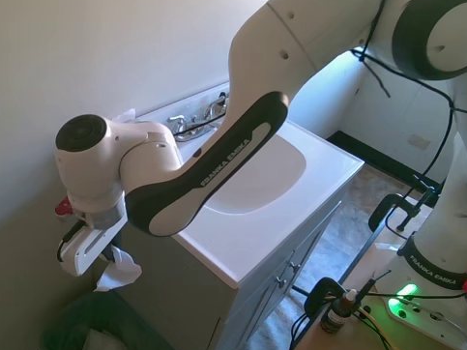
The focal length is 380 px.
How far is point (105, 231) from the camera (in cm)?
66.1
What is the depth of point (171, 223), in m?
0.506
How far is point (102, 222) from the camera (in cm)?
60.7
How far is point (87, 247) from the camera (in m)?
0.631
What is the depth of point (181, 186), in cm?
48.2
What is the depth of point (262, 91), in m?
0.450
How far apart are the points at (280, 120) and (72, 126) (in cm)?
27.7
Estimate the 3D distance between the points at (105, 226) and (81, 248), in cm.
5.2
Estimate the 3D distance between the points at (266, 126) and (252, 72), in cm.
6.5
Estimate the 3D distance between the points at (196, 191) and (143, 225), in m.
0.084
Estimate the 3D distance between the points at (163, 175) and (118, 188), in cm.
11.1
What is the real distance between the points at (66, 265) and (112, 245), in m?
0.113
